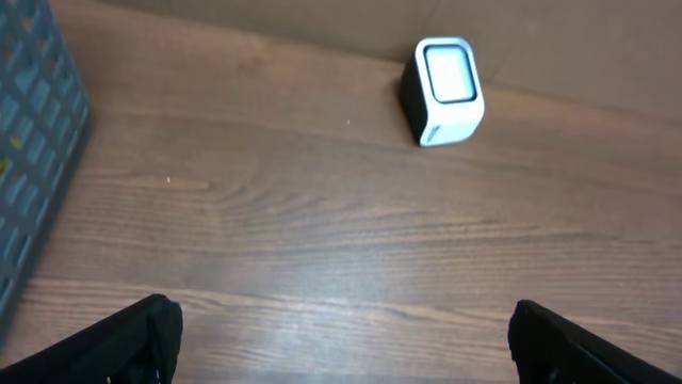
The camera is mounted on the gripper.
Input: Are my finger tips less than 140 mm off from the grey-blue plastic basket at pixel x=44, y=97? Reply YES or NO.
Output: NO
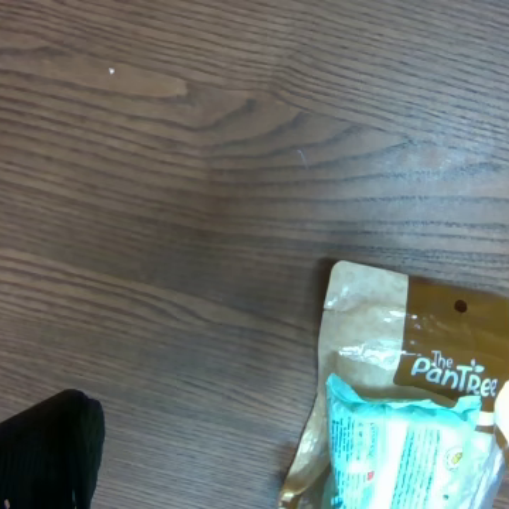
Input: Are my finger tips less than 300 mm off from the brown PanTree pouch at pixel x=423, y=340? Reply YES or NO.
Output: YES
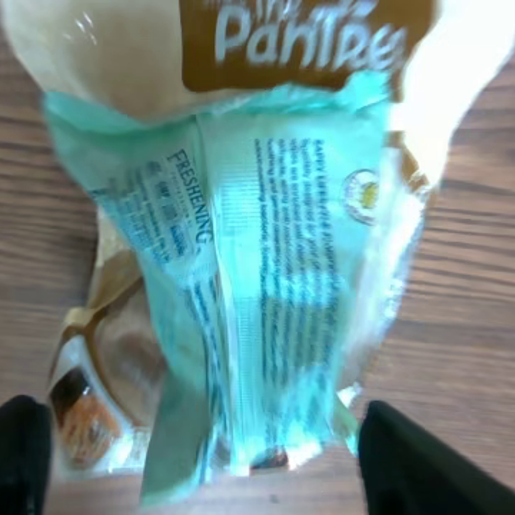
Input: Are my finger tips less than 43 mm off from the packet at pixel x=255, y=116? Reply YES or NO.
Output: NO
